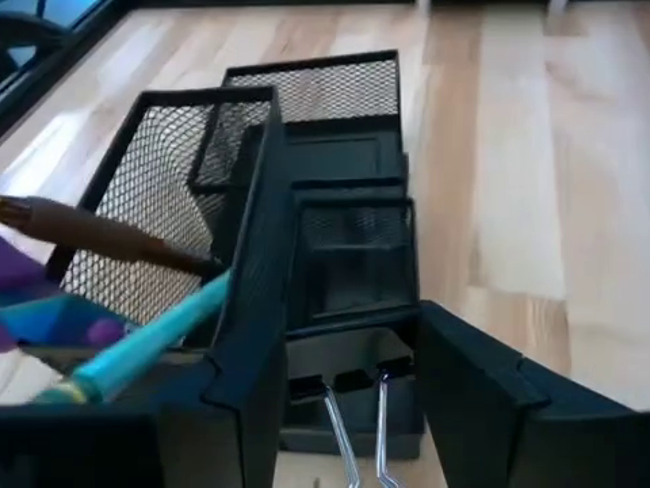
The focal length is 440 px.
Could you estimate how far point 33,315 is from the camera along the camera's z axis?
102 millimetres

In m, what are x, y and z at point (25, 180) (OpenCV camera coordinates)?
(-0.211, -0.044, 0.301)

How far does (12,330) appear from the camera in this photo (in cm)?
9.7

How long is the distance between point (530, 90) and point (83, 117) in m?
0.333

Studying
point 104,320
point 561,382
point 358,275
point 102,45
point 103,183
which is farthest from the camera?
point 102,45

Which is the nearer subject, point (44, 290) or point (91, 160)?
point (44, 290)

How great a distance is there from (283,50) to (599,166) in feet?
0.831

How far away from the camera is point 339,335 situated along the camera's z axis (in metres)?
0.098

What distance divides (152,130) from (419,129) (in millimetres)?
176

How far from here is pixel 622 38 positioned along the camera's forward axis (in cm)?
32.5

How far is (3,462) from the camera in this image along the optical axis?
0.035 meters

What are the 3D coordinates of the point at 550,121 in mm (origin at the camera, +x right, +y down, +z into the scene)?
(141, -77, 278)

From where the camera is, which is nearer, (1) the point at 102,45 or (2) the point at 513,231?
(2) the point at 513,231

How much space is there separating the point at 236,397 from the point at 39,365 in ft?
0.659

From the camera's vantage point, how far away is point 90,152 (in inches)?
12.31

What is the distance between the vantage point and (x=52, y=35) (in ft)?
1.241

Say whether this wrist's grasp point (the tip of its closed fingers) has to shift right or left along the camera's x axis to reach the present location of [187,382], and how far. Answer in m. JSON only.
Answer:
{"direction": "left", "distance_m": 0.028}

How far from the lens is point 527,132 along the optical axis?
274 millimetres

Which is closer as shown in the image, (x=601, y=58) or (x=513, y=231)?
(x=513, y=231)

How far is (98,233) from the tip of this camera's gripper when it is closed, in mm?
76

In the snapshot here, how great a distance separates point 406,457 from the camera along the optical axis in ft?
0.546

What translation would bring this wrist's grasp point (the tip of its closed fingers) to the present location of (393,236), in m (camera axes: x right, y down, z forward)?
(0.027, -0.024, 0.111)

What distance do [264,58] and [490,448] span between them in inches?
14.14

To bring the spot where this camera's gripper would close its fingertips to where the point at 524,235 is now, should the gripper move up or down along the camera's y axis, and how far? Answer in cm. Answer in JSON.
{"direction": "up", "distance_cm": 2.5}

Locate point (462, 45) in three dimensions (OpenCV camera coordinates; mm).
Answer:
(107, -154, 343)

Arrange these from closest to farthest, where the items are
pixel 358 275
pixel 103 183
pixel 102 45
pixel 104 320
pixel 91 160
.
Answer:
1. pixel 104 320
2. pixel 103 183
3. pixel 358 275
4. pixel 91 160
5. pixel 102 45

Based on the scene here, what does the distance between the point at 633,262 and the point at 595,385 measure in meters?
0.069
